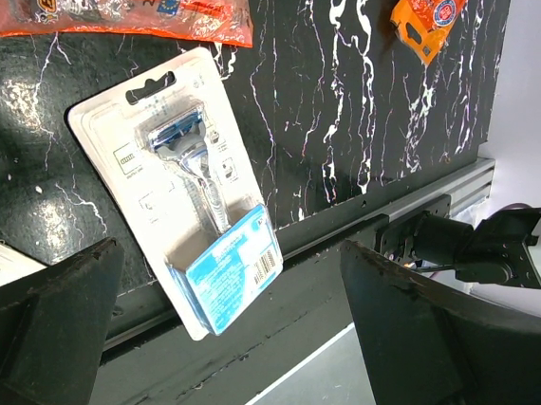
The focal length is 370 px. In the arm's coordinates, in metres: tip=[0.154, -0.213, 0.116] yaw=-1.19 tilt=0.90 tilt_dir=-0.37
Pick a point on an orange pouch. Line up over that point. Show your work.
Orange pouch: pixel (192, 4)
Where the gripper would land: (124, 197)
Error right in the picture ≈ 0.038 m
Error up in the picture ≈ 0.110 m
Picture right, in the arm's axes = (cos(yaw), sin(yaw)) = (cos(-1.19), sin(-1.19)) = (0.372, -0.928)
Picture up, in the arm's axes = (-sin(yaw), cos(yaw)) = (0.928, 0.372)
Move = error right × picture right + error up × picture up = 0.038 × (0.372, -0.928) + 0.110 × (0.928, 0.372) = (0.116, 0.006) m
Target = tip + move = (0.154, -0.213) + (0.116, 0.006) = (0.270, -0.207) m
Length of the move = √(0.116² + 0.006²) = 0.116 m
Already lined up (within 0.02 m)? 0.116 ≥ 0.02, so no
